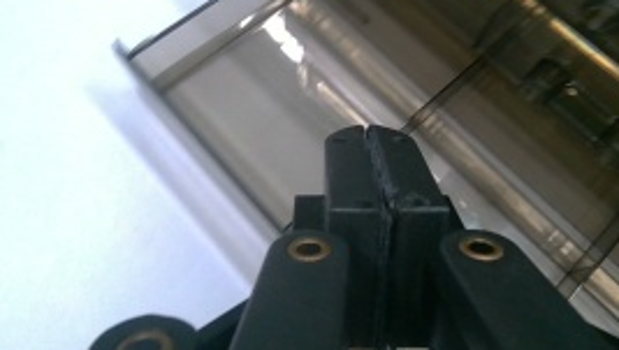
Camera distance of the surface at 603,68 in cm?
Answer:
The surface at 603,68 appears at a camera distance of 12.4 centimetres.
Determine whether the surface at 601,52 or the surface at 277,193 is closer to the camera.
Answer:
Of the two, the surface at 601,52 and the surface at 277,193, the one nearest the camera is the surface at 601,52.
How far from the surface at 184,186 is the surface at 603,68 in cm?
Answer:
A straight line from the surface at 603,68 to the surface at 184,186 would be 13.2 centimetres long.
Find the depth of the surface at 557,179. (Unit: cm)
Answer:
The camera is separated from the surface at 557,179 by 18.1 centimetres.
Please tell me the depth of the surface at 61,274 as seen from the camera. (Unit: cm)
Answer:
Along the camera's viewing axis, the surface at 61,274 is 16.3 centimetres out.
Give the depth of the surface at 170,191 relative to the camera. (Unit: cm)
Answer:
The picture puts the surface at 170,191 at a depth of 17.4 centimetres.
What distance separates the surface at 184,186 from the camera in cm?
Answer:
The picture puts the surface at 184,186 at a depth of 17.4 centimetres.
